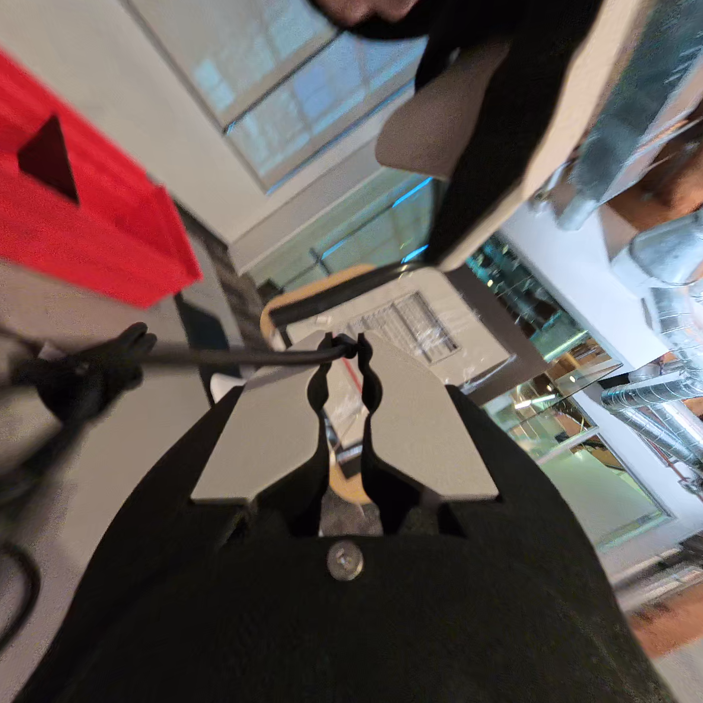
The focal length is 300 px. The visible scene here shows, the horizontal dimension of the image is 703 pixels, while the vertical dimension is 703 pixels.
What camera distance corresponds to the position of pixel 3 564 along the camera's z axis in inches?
7.56

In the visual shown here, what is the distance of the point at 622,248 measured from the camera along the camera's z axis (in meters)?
2.464

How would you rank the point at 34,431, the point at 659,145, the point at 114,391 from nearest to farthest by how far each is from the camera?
the point at 34,431 < the point at 114,391 < the point at 659,145

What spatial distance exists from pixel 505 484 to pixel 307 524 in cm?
36.2

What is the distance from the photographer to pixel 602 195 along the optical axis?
6.816 feet

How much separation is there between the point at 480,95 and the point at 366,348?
0.080 meters

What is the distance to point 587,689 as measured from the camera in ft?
0.125

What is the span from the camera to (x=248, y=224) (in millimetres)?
3407

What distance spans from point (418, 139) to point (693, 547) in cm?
497.0

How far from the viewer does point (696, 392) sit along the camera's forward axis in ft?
6.889

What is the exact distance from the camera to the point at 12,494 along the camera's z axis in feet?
0.627

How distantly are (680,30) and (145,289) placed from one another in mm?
2300

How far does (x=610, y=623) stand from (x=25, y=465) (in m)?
0.257

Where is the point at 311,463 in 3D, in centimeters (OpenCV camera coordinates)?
(-0.9, 2.6, 7.1)

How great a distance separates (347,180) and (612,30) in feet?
11.961

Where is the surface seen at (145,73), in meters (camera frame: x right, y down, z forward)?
(-1.412, -1.900, 2.043)

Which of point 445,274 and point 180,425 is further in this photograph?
point 445,274

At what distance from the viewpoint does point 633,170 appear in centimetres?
192.8

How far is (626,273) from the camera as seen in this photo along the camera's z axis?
2.303 meters

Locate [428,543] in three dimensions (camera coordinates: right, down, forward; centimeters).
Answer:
(1.3, 3.3, 5.3)

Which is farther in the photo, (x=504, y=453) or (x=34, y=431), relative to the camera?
(x=34, y=431)

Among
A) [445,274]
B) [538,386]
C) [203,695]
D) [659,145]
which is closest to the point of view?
[203,695]

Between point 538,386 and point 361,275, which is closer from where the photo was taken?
point 361,275
